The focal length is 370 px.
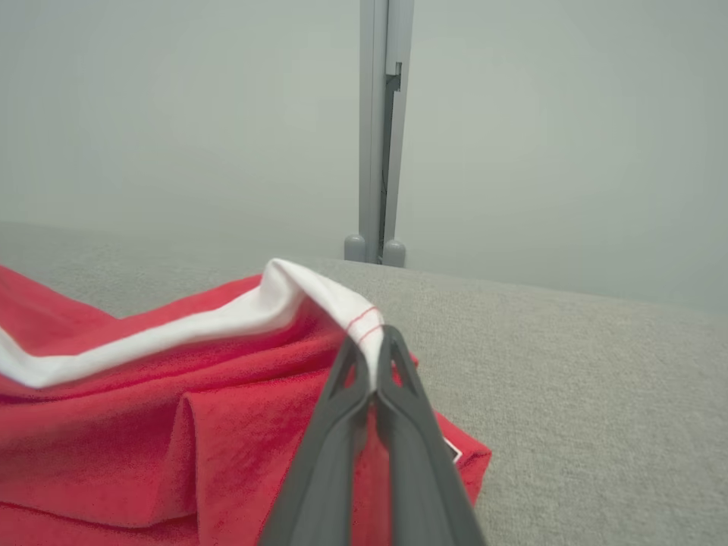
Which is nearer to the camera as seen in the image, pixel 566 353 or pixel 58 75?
pixel 566 353

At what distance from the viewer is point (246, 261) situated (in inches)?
13.30

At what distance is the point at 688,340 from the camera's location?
265 mm

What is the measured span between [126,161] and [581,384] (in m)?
0.802

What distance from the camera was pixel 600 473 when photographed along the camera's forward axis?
0.167 meters

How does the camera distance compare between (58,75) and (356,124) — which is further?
(58,75)

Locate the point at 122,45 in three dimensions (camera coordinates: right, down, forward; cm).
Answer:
(-38.2, -35.9, 60.2)

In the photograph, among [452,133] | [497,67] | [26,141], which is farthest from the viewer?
[26,141]

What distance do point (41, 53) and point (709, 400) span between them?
976 mm

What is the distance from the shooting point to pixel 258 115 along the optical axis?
24.07 inches

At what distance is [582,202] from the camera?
1.841ft

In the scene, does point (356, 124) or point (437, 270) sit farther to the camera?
point (437, 270)

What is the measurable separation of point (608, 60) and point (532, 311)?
0.391 metres

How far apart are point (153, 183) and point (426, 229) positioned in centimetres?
51.9

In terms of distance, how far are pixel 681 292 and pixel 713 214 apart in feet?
0.430

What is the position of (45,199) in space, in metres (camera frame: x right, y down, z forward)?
(-0.686, -0.158, 0.796)

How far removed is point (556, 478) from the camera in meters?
0.163

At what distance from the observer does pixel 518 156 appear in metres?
0.553

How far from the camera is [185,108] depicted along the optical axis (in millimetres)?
630

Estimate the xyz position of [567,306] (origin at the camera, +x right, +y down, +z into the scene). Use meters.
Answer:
(0.162, 0.027, 0.294)

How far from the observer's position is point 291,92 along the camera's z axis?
58.3 cm

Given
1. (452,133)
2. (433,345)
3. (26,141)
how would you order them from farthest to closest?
(26,141)
(452,133)
(433,345)

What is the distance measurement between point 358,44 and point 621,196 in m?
0.432
